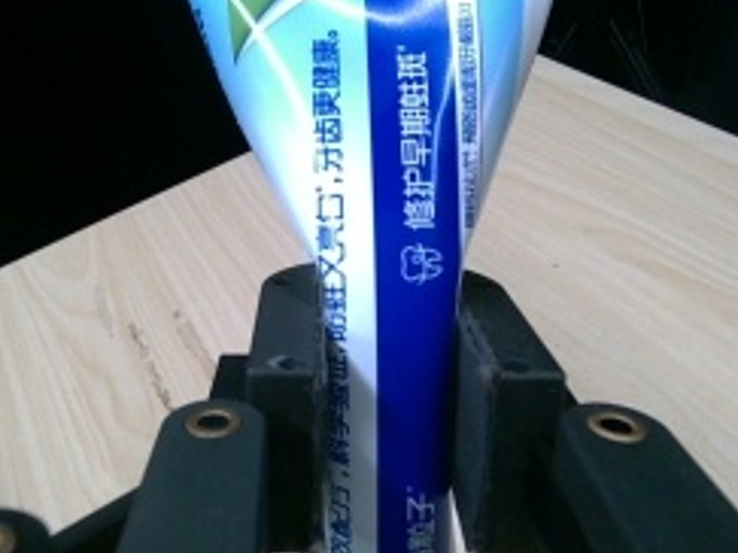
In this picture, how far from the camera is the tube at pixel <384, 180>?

Maybe 3.3 inches.

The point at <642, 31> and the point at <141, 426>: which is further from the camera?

The point at <642, 31> is more distant.

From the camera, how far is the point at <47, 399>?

12.4 inches.

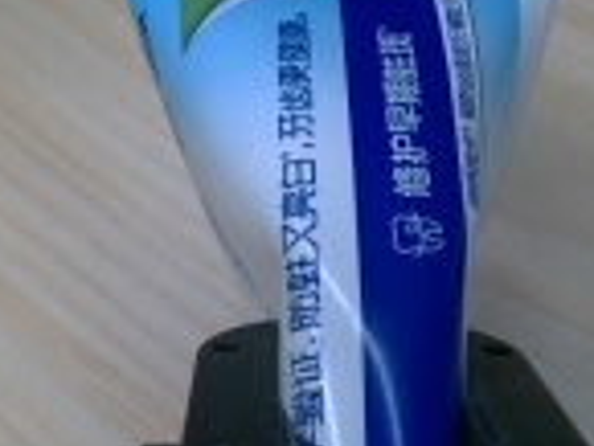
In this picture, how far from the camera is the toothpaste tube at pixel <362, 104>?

Maybe 3.5 inches.

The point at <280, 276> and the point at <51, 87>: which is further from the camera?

The point at <51, 87> is more distant.

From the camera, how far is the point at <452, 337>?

3.3 inches.

